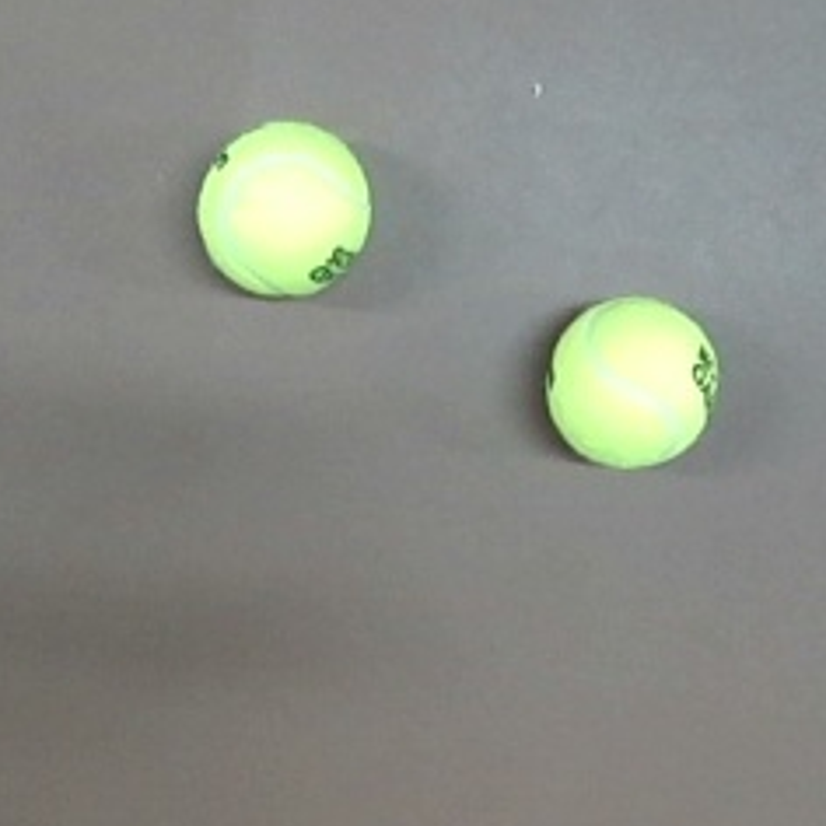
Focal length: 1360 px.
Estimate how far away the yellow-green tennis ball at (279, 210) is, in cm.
51.4
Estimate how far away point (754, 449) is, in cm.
58.5
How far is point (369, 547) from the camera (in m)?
0.590
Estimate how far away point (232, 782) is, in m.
0.607
